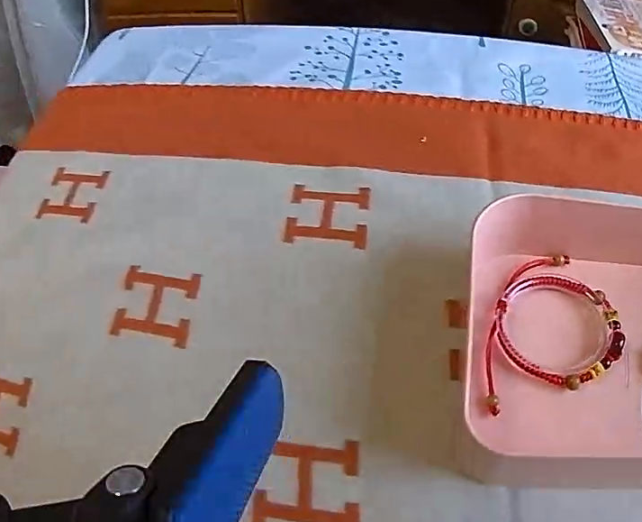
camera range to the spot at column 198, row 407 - 10 inches
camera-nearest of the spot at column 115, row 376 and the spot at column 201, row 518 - the spot at column 201, row 518
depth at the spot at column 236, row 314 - 11 inches
